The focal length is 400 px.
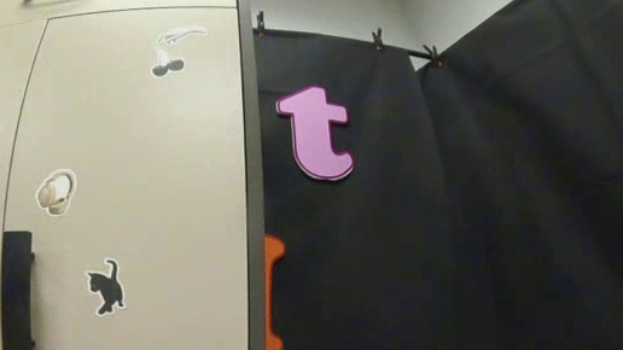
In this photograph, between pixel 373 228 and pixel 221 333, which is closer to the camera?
pixel 221 333

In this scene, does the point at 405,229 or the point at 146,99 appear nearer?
the point at 146,99

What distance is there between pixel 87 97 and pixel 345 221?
659 millimetres

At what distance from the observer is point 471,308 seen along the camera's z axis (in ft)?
2.765

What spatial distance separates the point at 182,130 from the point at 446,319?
789 mm

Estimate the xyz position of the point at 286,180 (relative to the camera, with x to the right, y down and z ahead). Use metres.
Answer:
(-0.057, 0.014, 0.903)

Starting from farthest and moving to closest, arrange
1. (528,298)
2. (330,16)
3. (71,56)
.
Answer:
(330,16)
(528,298)
(71,56)

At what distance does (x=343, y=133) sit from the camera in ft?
3.238

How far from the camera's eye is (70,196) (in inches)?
12.61

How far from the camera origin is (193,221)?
1.135 feet

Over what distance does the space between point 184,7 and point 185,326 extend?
0.439m

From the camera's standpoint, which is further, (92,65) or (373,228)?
(373,228)

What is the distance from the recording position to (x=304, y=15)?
5.778 ft

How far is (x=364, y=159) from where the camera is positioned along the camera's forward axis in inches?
38.10

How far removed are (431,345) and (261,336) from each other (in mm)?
656

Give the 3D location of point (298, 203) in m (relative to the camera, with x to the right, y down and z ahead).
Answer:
(-0.029, 0.074, 0.889)

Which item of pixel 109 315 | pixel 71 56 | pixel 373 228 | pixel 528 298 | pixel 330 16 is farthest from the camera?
pixel 330 16

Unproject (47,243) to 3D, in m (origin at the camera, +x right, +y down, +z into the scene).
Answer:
(-0.247, 0.067, 0.297)

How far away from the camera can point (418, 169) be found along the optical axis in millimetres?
980

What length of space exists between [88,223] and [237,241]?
14.5 centimetres

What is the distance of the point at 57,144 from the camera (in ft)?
1.100

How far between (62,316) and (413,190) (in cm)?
84.2

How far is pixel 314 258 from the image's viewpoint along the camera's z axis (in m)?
0.848
